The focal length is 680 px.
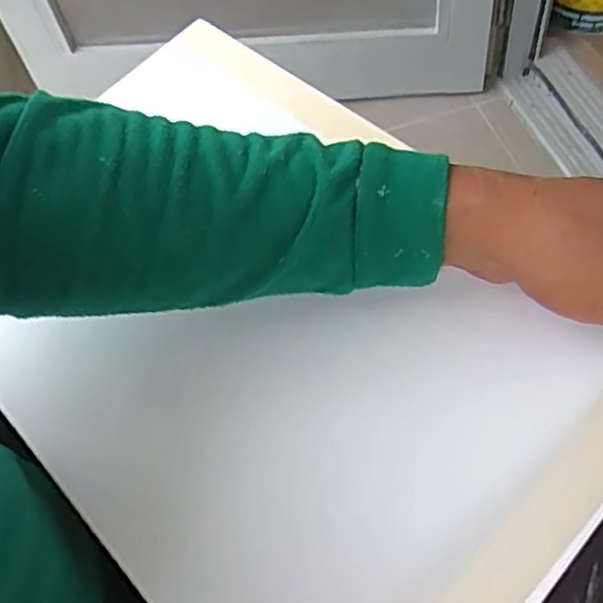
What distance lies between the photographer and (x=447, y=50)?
1010mm

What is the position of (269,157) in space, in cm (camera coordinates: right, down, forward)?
(-1.4, -6.3, 29.5)

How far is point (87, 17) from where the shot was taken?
1427 mm

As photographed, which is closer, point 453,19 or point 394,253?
point 394,253

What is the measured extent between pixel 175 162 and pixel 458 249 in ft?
0.419

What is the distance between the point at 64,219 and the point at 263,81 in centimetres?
22.3

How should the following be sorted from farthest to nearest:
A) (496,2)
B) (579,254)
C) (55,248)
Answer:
(496,2)
(55,248)
(579,254)

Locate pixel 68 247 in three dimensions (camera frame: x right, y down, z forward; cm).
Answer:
(-9.7, -2.4, 29.5)

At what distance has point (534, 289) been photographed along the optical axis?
0.292m

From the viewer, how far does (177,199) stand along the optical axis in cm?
28.8

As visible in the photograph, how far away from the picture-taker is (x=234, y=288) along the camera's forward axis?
1.030ft

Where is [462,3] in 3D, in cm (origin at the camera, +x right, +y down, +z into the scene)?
(23.8, -44.2, 95.3)

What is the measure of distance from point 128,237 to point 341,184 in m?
0.092

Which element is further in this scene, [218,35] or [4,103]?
[218,35]

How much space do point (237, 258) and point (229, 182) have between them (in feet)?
0.108

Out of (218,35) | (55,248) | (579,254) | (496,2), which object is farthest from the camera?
(496,2)

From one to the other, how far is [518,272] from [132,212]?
0.166 meters

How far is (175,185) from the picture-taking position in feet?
0.945

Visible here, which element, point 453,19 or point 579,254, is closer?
point 579,254

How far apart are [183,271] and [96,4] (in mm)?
1329

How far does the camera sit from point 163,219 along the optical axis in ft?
0.944

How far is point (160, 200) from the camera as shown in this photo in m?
0.286

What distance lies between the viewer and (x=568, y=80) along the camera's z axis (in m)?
1.013
